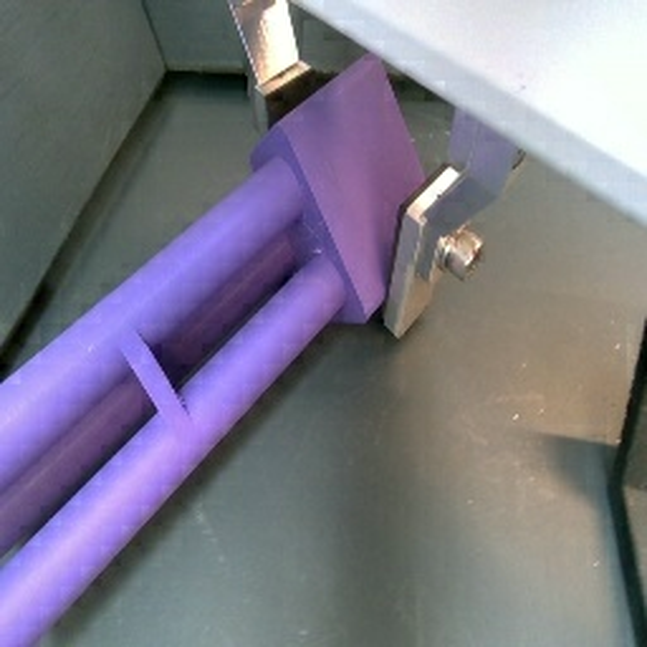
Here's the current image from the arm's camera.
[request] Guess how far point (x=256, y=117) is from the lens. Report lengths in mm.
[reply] 154 millimetres
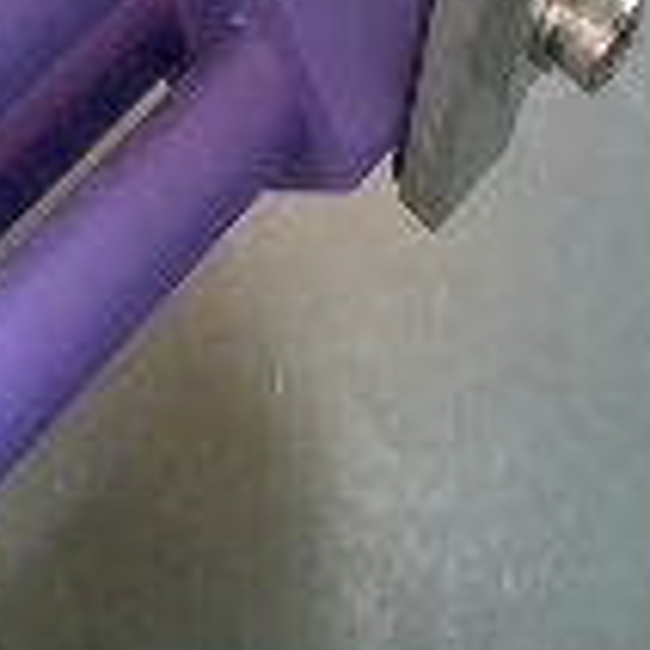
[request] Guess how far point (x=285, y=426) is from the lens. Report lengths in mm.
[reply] 220 millimetres
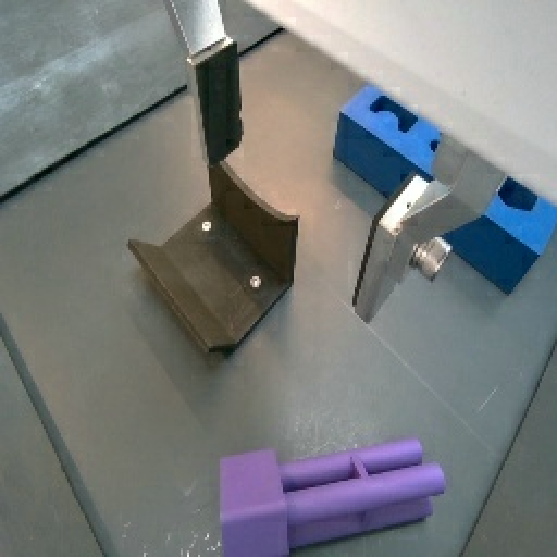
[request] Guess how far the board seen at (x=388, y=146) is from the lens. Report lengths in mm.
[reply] 366 millimetres
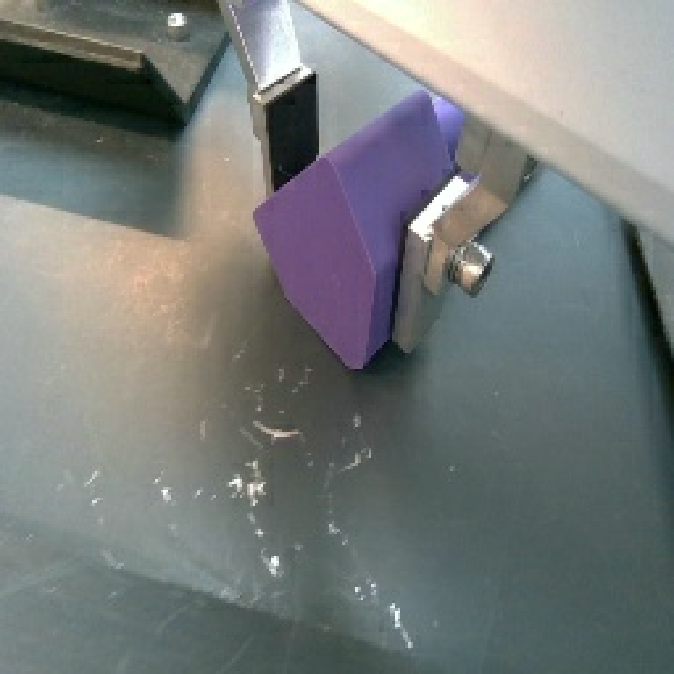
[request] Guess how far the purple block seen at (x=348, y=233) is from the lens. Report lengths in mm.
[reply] 113 millimetres
